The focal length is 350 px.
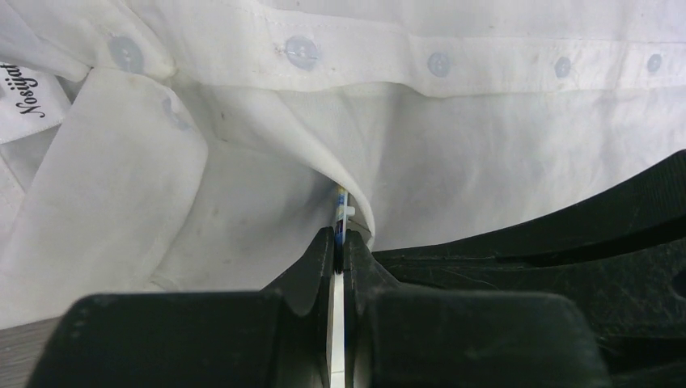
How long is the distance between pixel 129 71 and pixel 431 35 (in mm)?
129

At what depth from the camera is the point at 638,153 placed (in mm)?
248

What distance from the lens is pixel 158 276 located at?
13.7 centimetres

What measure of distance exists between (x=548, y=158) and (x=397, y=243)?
0.119 metres

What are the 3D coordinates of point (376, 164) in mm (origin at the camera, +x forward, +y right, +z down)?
(165, 16, -14)

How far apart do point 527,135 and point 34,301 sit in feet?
0.770

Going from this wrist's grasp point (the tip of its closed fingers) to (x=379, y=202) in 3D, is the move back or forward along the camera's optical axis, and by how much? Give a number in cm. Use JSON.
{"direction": "forward", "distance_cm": 1.9}

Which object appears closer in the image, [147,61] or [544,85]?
[147,61]

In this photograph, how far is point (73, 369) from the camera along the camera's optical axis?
0.097ft

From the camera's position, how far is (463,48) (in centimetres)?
17.1

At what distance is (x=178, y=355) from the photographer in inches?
1.20

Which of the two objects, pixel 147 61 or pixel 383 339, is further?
pixel 147 61

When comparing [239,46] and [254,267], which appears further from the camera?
[254,267]

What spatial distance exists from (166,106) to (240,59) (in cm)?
3.1

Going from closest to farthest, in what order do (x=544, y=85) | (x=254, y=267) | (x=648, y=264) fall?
1. (x=648, y=264)
2. (x=254, y=267)
3. (x=544, y=85)

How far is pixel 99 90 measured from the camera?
0.112m

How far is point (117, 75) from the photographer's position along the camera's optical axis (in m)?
0.114

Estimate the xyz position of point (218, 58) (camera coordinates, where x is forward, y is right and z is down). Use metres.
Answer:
(0.123, -0.044, -0.048)

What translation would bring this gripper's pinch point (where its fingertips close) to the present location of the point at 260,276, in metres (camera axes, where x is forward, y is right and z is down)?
(0.004, -0.033, 0.017)

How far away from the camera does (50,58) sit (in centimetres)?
10.5

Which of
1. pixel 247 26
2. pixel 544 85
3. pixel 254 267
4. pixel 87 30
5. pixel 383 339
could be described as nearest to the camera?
pixel 383 339

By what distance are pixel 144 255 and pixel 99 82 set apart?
62mm

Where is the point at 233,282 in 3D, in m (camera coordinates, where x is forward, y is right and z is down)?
(0.151, -0.047, 0.038)

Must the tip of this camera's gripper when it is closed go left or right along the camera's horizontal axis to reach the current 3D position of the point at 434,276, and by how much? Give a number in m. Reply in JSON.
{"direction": "right", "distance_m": 0.036}

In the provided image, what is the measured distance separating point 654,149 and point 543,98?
0.127 metres

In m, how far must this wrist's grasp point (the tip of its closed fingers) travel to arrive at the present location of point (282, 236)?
0.024

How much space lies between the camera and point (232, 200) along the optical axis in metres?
0.145
